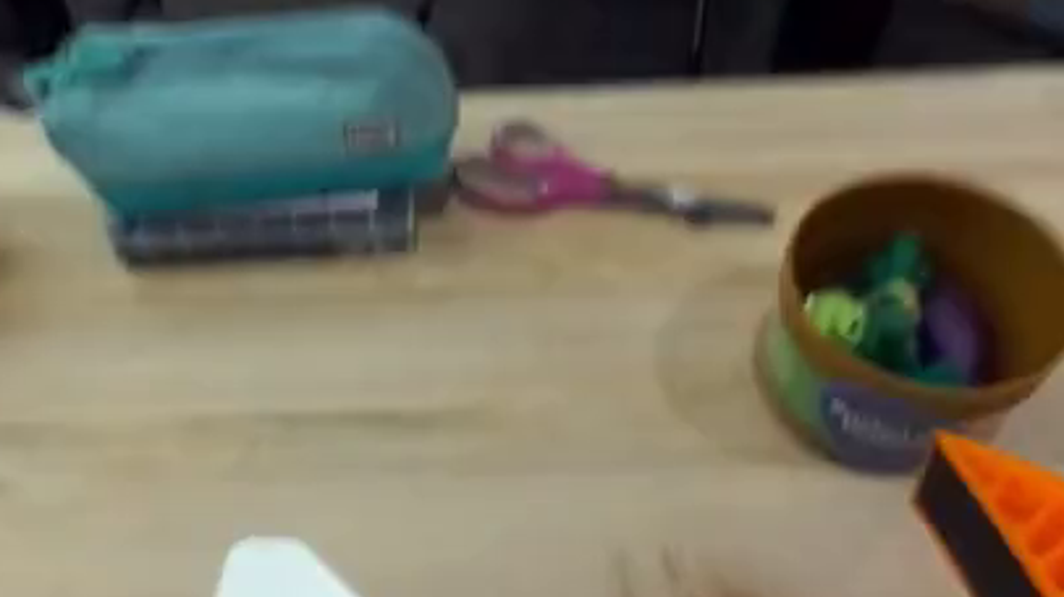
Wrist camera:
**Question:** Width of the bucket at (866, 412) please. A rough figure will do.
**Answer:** 13cm

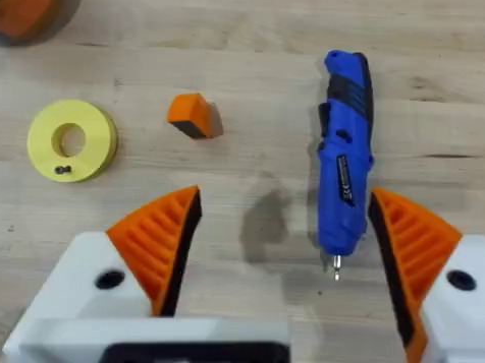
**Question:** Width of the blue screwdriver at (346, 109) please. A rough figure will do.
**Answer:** 5cm

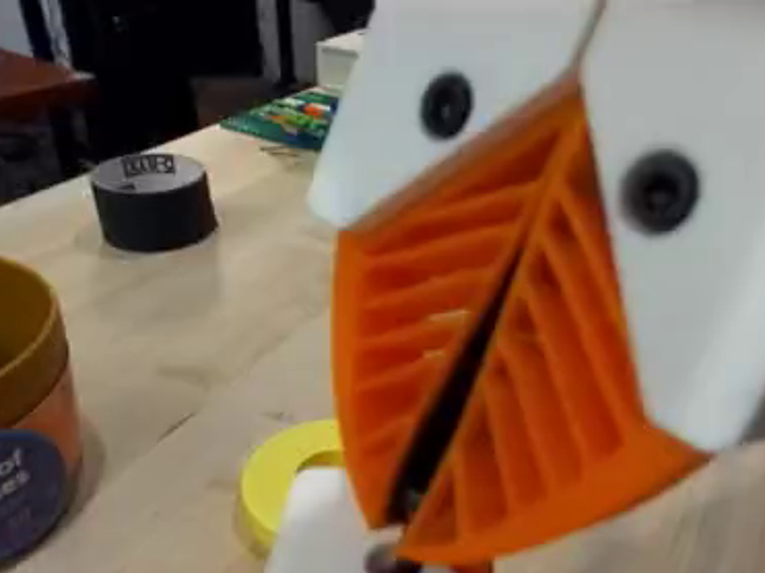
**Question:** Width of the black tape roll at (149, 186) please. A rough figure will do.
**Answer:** 8cm

